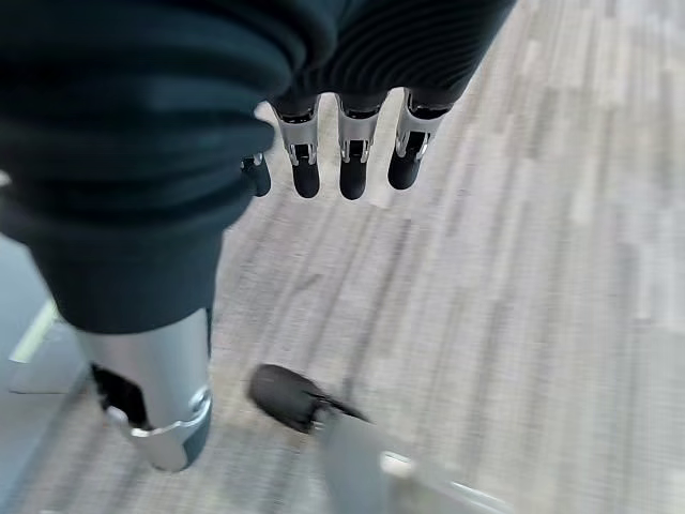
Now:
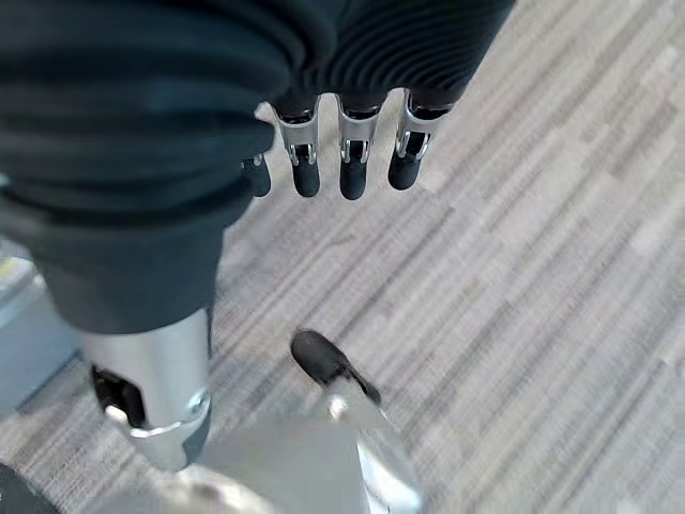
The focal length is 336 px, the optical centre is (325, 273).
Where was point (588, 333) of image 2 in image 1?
[571, 309]
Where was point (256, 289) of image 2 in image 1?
[221, 373]
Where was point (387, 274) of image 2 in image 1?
[369, 307]
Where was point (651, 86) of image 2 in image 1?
[533, 78]
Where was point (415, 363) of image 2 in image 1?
[431, 397]
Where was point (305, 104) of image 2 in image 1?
on the gripper
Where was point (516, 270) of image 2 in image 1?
[488, 266]
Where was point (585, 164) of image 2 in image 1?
[508, 154]
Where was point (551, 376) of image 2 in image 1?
[559, 362]
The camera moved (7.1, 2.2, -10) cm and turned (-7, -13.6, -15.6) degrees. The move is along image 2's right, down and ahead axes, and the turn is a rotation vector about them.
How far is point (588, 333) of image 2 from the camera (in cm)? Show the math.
Same point in image 1: (571, 309)
Lens distortion: small
Without the rotation = (571, 309) rotated by (7, 13.6, 15.6) degrees = (695, 363)
Disparity in x = 695 - 588 = 107 px
Pixels from centre = 695 - 325 = 370 px
Depth = (focal length * move right - pixels from centre * move ahead) / disparity = (336 * 7.1 - 370 * (-10)) / 107 = (2385.6 - (-3700)) / 107 = 6085.6 / 107 = 56.9 cm
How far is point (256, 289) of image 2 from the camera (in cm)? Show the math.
Same point in image 1: (221, 373)
Lens distortion: small
Without the rotation = (221, 373) rotated by (7, 13.6, 15.6) degrees = (289, 308)
Disparity in x = 289 - 256 = 33 px
Pixels from centre = 289 - 325 = -36 px
Depth = (focal length * move right - pixels from centre * move ahead) / disparity = (336 * 7.1 - (-36) * (-10)) / 33 = (2385.6 - 360) / 33 = 2025.6 / 33 = 61.4 cm
